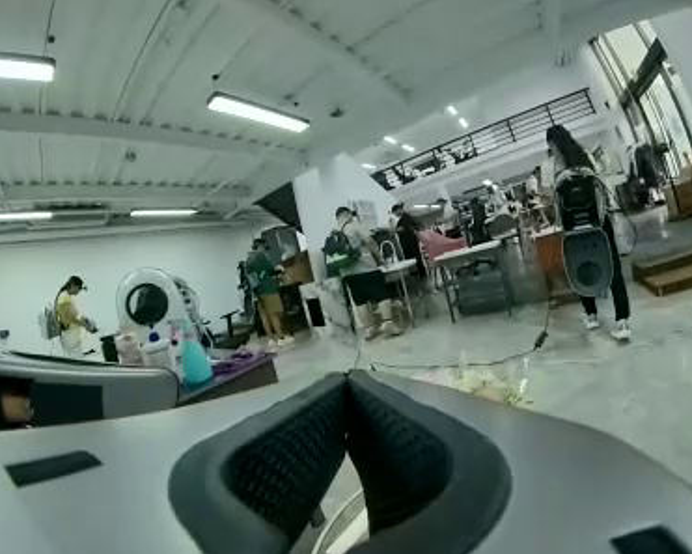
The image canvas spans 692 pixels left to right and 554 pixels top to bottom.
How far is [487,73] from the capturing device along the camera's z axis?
2519 millimetres

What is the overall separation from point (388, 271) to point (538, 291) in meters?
1.712

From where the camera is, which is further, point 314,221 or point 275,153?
point 314,221

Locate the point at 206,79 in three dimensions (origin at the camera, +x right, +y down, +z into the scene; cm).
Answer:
(-128.1, -172.8, 199.4)

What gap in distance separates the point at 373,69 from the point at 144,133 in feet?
8.306

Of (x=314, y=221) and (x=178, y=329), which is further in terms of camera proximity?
(x=314, y=221)

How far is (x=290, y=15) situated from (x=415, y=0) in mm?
1029

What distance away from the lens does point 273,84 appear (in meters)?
2.348

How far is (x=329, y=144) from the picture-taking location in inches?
153.78

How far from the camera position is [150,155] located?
296.4 cm

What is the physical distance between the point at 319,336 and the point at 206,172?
3075 millimetres

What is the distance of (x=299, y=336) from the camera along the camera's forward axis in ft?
14.186

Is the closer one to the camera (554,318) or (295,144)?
(554,318)

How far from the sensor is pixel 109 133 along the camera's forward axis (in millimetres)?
2059

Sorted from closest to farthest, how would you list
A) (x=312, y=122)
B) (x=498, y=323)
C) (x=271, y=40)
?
(x=271, y=40) → (x=498, y=323) → (x=312, y=122)

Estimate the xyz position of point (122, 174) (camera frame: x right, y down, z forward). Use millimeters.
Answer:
(-3143, -1320, 3160)

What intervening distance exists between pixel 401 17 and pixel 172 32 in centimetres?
185.5

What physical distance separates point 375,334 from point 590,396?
2387mm

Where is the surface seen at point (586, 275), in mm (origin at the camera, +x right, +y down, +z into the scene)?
(1675, 43, 1621)

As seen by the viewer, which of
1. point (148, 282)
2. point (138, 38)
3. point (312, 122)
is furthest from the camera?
point (312, 122)

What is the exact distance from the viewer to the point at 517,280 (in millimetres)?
2904

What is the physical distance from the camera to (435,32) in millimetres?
1982

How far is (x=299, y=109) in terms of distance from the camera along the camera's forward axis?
2933 millimetres
